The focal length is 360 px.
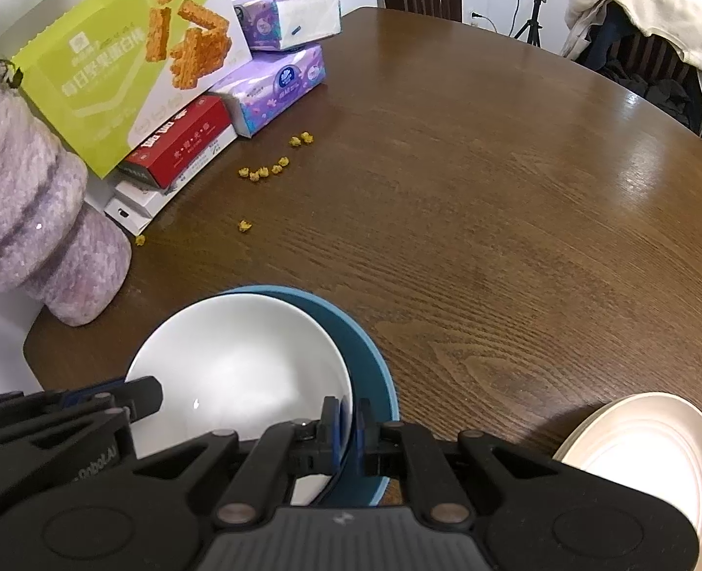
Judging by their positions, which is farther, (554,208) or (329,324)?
(554,208)

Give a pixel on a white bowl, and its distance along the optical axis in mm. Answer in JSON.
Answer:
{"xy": [242, 374], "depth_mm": 174}

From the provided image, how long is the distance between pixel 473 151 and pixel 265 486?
35.6 centimetres

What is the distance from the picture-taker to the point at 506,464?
73mm

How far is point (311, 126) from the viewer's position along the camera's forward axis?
1.225 ft

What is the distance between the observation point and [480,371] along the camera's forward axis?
0.238 m

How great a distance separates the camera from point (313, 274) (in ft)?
0.934

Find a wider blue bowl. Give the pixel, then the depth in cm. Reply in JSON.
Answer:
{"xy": [369, 360], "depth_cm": 16.4}

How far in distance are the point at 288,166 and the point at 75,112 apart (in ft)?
0.722

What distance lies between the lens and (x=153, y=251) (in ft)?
1.034

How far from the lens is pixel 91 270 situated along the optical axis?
0.259m

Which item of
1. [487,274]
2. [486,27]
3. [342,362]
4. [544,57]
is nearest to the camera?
[342,362]

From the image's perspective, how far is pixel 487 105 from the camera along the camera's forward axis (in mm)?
375

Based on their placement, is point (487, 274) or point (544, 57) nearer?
point (487, 274)

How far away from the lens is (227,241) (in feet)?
1.014

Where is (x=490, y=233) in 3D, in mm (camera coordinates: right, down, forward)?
(117, -45, 289)

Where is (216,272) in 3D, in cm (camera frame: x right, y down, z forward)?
(-11.4, -1.3, 29.5)

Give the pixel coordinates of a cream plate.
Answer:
[647, 462]

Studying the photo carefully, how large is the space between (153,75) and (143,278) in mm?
200

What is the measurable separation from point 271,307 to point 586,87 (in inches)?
22.24
